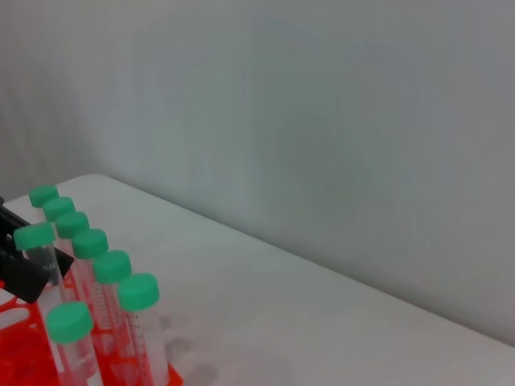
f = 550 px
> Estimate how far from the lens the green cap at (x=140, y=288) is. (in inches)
12 in
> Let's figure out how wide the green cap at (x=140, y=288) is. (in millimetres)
22 mm
